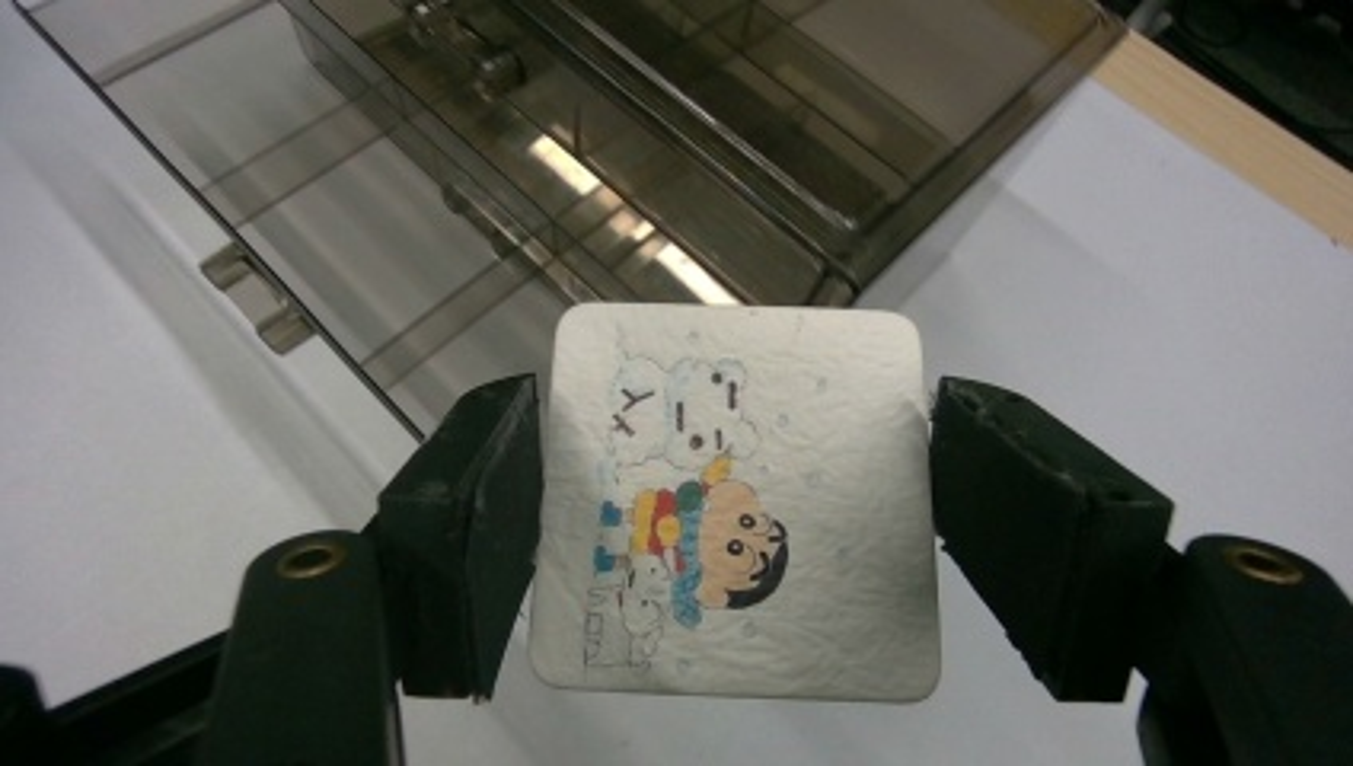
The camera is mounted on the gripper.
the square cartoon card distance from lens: 85 millimetres
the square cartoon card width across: 48 millimetres
